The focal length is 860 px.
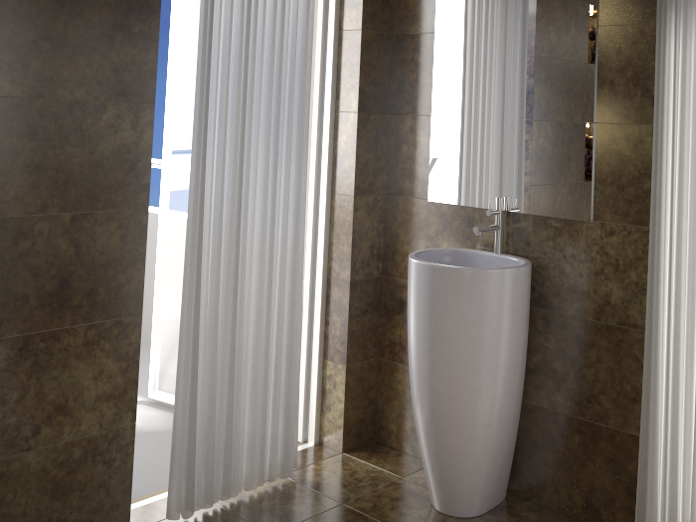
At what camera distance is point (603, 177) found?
10.2 ft

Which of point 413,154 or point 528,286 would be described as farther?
point 413,154

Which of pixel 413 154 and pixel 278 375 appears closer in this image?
pixel 278 375

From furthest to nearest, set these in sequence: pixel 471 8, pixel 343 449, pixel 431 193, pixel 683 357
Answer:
pixel 343 449, pixel 431 193, pixel 471 8, pixel 683 357

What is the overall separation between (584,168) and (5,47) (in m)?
2.00

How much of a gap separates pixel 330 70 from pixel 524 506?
6.16 ft

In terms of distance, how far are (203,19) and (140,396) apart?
7.44ft

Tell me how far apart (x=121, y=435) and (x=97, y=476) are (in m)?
0.13

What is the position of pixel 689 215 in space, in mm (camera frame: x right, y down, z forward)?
(1134, -146, 2841)

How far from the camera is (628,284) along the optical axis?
121 inches

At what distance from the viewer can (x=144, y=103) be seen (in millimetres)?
2908

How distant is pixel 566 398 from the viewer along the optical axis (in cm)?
332

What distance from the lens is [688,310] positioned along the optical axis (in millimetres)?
2889

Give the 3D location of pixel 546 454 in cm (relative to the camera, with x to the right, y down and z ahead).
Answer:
(74, 70, 341)

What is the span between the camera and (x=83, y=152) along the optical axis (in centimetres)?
279

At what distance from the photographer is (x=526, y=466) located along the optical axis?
3.48m

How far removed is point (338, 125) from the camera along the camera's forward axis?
3.73m

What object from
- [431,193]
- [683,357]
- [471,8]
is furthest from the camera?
[431,193]

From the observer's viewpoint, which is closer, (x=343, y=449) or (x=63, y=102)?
(x=63, y=102)

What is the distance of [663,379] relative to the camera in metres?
3.02

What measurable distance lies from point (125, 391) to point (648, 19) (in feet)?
7.20

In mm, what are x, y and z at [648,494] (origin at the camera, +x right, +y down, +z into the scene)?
(1006, 759, 3062)

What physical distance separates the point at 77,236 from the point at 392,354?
62.3 inches
